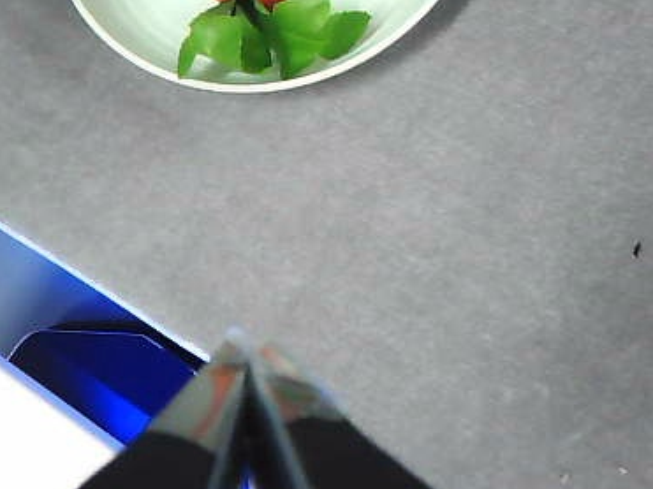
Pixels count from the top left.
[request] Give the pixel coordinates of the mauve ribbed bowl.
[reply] This photo doesn't show any mauve ribbed bowl.
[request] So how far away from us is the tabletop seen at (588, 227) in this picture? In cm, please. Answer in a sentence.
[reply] I'd estimate 33.3 centimeters.
